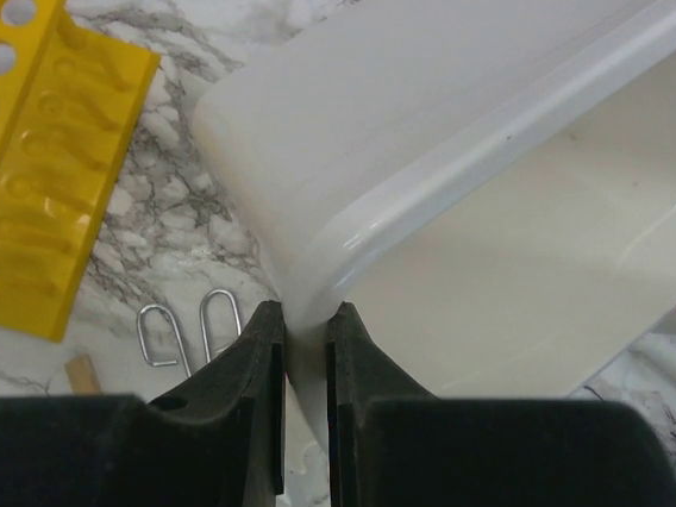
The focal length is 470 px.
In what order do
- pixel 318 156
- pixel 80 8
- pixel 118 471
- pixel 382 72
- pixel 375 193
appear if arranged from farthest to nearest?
pixel 80 8
pixel 382 72
pixel 318 156
pixel 375 193
pixel 118 471

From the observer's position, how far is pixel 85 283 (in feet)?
1.146

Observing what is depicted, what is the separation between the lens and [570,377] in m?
0.296

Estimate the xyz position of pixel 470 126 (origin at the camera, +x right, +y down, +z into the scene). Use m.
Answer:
(0.036, -0.034, 0.127)

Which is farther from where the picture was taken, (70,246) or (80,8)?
(80,8)

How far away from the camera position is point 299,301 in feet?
0.398

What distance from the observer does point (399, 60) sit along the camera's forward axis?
190 mm

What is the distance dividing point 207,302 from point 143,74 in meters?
0.185

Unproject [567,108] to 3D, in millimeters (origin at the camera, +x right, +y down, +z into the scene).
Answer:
(63, -40, 129)

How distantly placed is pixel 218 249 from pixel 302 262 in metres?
0.262

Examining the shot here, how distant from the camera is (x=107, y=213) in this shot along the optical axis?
0.356 metres

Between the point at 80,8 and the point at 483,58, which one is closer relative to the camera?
the point at 483,58

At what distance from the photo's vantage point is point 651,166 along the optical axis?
307 millimetres

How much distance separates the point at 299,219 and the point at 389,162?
0.111 ft

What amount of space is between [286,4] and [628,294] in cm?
34.5

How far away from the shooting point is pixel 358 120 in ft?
0.562

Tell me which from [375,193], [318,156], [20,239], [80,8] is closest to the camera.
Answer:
[375,193]

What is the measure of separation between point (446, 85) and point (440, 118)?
20mm

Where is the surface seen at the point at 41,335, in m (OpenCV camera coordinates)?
(-0.214, 0.059, 0.330)

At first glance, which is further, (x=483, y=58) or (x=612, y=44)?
(x=483, y=58)

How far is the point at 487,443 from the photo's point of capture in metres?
0.032

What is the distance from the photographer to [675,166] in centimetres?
29.8

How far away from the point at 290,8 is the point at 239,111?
0.232m
